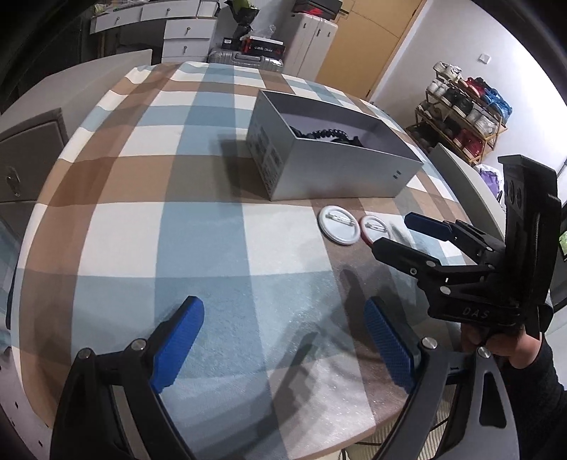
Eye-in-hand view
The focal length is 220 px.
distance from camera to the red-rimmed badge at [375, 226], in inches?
8 inches

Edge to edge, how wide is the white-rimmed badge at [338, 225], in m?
0.04 meters

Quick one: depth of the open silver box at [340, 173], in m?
0.18 meters

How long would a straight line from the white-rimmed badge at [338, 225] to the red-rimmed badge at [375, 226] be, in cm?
5 centimeters

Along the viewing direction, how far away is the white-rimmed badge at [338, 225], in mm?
189 millimeters

